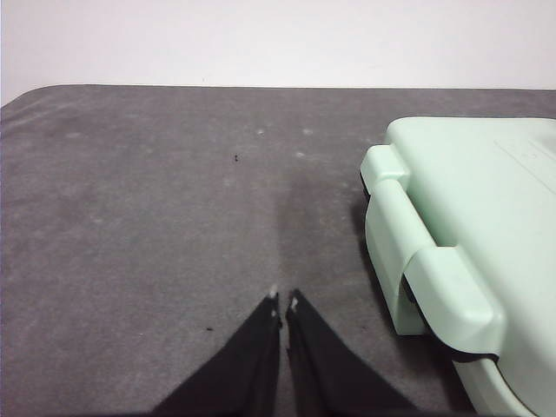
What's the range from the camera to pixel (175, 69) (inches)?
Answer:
around 25.8 inches
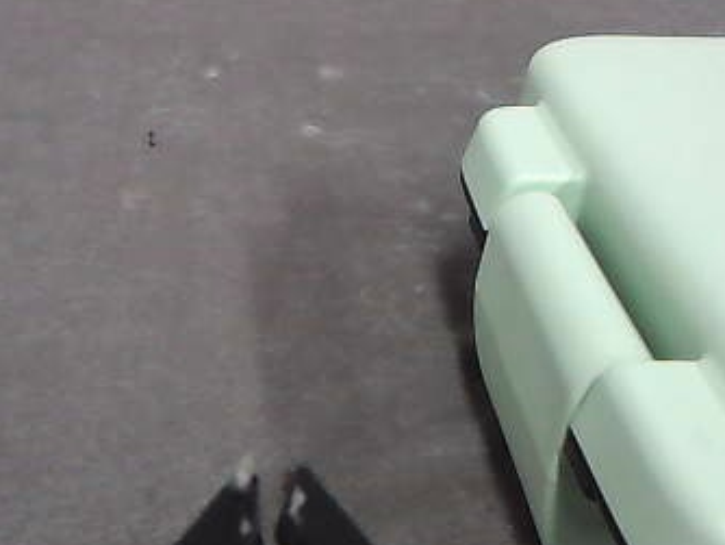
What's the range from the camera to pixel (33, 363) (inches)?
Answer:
around 12.3 inches
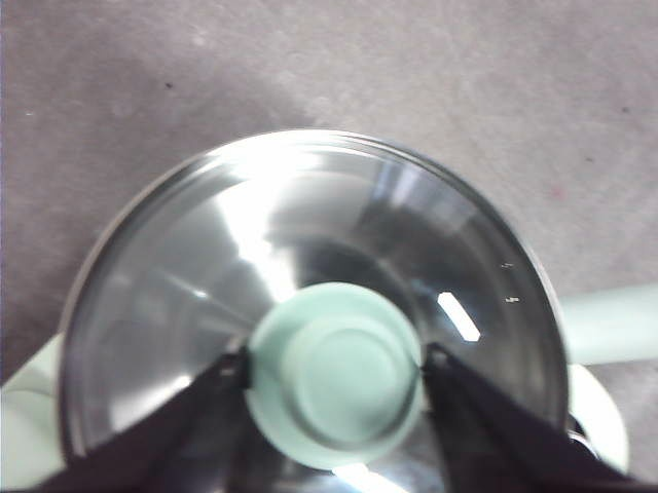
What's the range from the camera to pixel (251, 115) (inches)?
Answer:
around 12.2 inches
